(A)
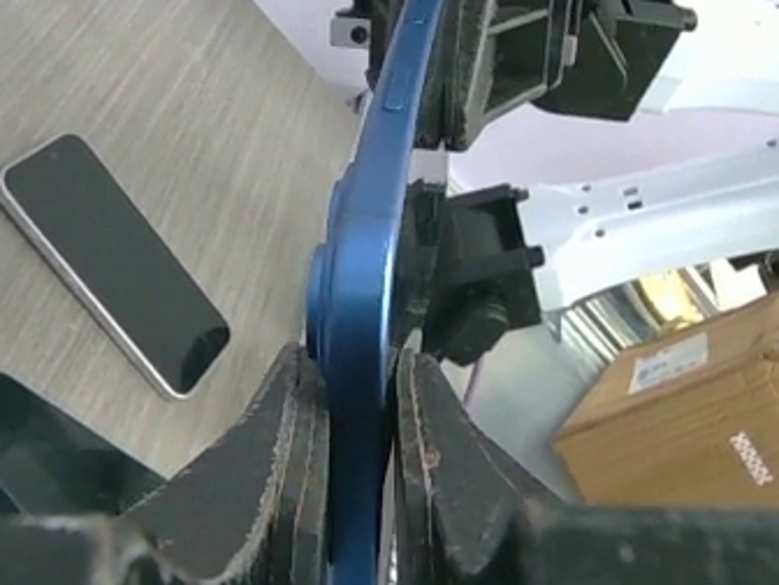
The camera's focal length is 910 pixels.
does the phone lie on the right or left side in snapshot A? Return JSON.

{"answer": "left"}

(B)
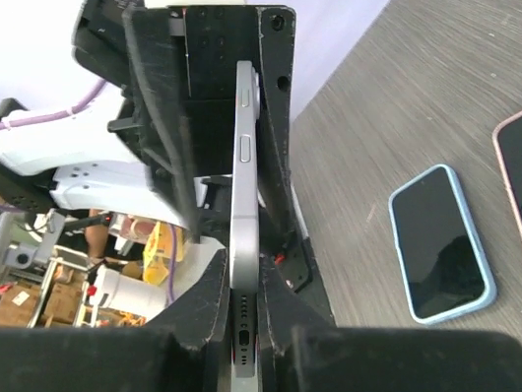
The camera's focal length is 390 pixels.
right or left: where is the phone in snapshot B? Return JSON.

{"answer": "right"}

